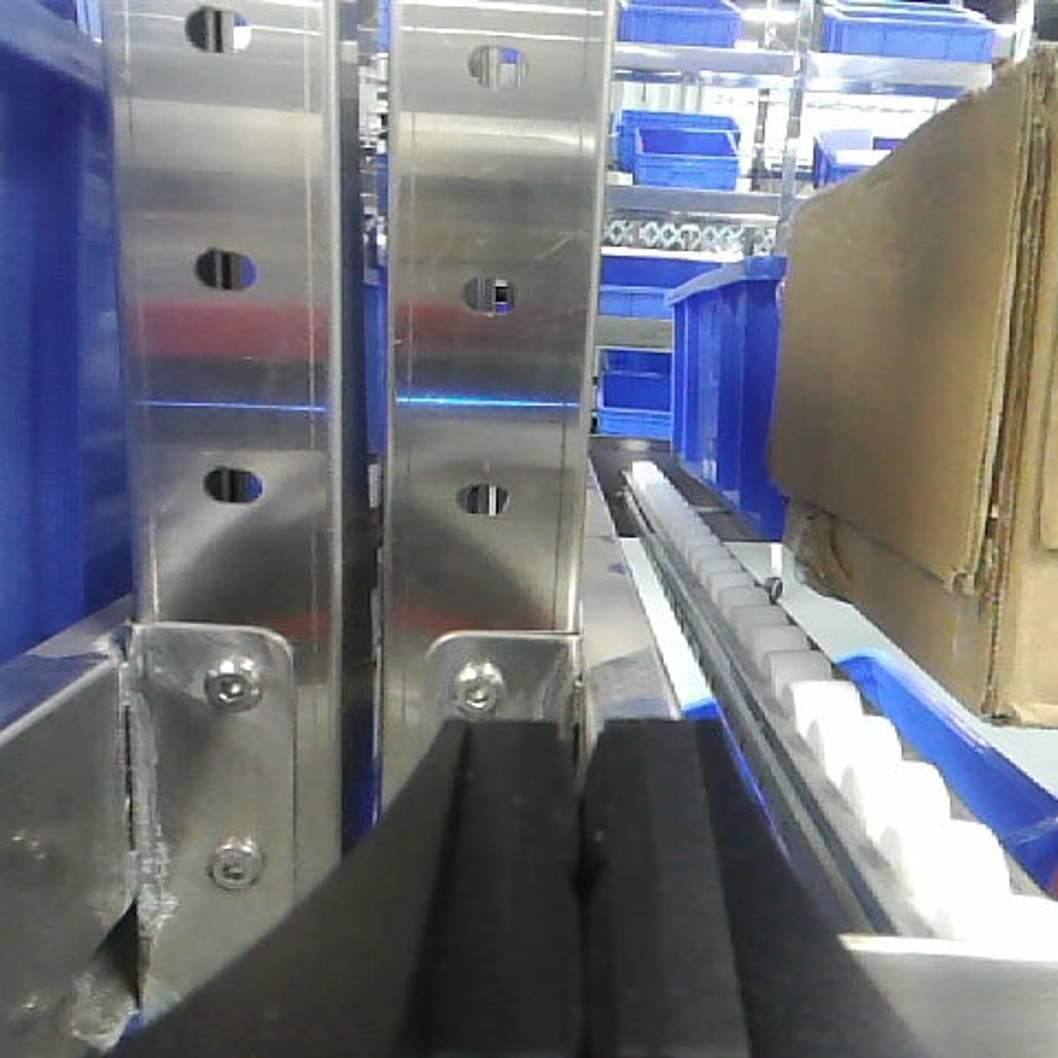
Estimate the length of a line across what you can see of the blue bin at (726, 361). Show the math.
Physical size ≈ 18.1 cm
Edge pixels: (725, 498), (727, 265)
Apparent size = √((727 - 725)² + (498 - 265)²) = 233 px
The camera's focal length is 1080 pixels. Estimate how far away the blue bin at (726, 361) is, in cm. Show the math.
Distance = focal length × physical size / apparent size = 1080 × 18.1 / 233 = 83.9 cm
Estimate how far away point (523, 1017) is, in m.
0.07
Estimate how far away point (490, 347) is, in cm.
24.9
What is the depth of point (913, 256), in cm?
38.5
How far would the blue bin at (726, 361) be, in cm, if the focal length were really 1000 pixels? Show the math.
Distance = focal length × physical size / apparent size = 1000 × 18.1 / 233 = 77.7 cm
